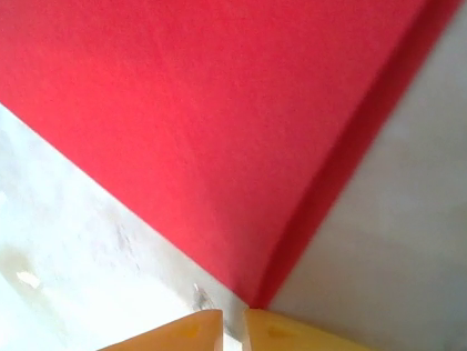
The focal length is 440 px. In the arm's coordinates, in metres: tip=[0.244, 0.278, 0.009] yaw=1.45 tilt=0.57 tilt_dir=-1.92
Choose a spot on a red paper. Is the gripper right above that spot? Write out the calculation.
Red paper: at (213, 51)
Spot straight below the gripper: (239, 325)
Offset right in the picture ≈ -0.004 m
Offset up in the picture ≈ 0.058 m
Picture right, in the arm's axes = (cos(yaw), sin(yaw)) = (cos(1.45), sin(1.45)) = (0.121, 0.993)
Picture up, in the arm's axes = (-sin(yaw), cos(yaw)) = (-0.993, 0.121)
Move = offset right × picture right + offset up × picture up = -0.004 × (0.121, 0.993) + 0.058 × (-0.993, 0.121) = (-0.058, 0.003) m
New position = tip + move = (0.244, 0.278) + (-0.058, 0.003) = (0.186, 0.281) m
Distance to move = √((-0.058)² + 0.003²) = 0.058 m
Lined up (within 0.02 m)? 0.058 ≥ 0.02, so no
